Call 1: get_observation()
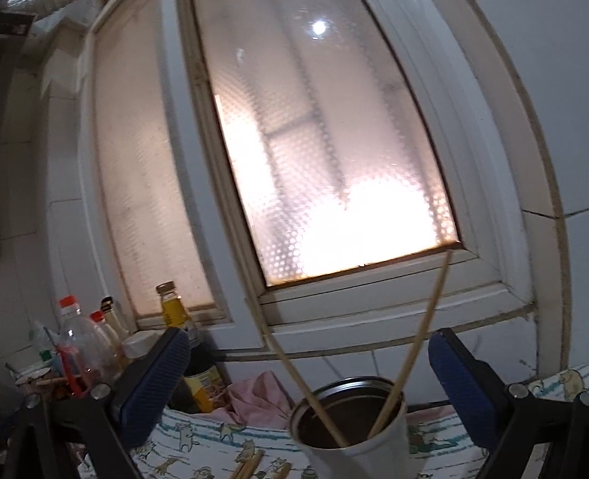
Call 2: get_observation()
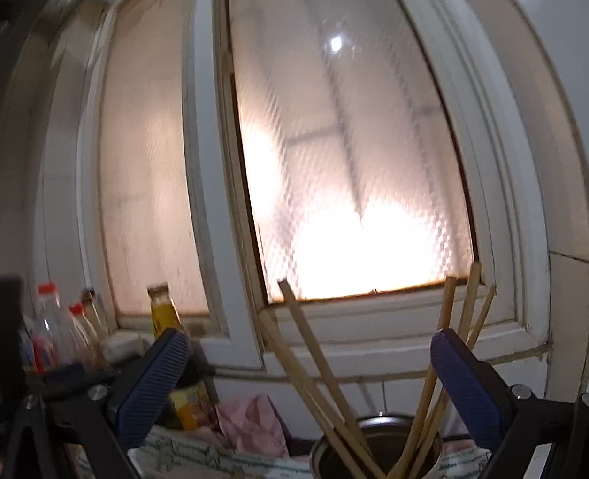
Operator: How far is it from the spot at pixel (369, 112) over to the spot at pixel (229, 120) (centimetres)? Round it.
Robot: Approximately 20 centimetres
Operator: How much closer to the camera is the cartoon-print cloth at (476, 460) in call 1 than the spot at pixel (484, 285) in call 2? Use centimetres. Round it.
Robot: 14 centimetres
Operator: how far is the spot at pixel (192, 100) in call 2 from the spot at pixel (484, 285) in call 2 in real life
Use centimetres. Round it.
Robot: Approximately 47 centimetres
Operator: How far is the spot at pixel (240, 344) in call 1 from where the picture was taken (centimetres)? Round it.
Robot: Approximately 40 centimetres
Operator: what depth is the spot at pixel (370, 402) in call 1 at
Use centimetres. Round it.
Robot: Approximately 21 centimetres
